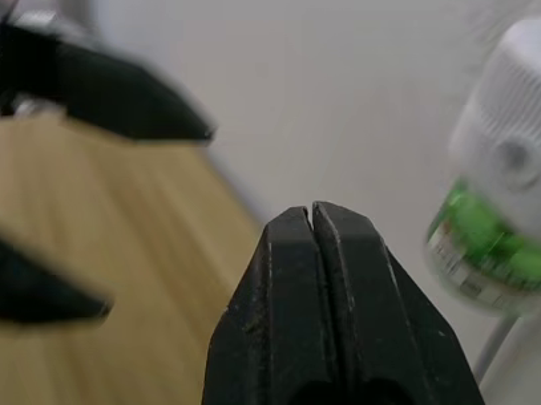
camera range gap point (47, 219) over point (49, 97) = 10 in
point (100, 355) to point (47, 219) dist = 6 in
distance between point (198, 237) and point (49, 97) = 11 in
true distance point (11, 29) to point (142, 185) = 13 in
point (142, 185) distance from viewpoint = 19 in
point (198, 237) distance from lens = 17 in
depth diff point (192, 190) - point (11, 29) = 13 in
